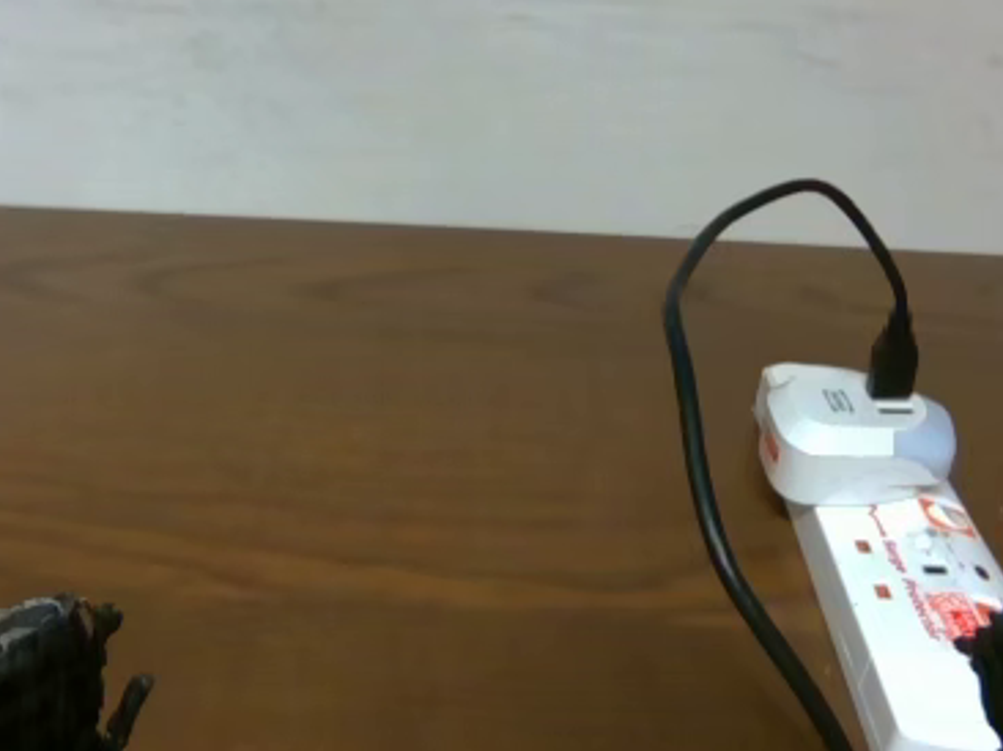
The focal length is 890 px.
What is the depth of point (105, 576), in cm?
33.0
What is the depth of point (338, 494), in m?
0.38
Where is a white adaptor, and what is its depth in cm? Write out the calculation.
Position in the image: (853, 450)
Opposite edges: (824, 606), (986, 545)
Size in the image = √((986 - 824)² + (606 - 545)²) = 173 px
Real size ≈ 6.4 cm
Distance = focal length · real size / size in the image = 890 · 6.4 / 173 = 32.9 cm
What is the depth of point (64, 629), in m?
0.09
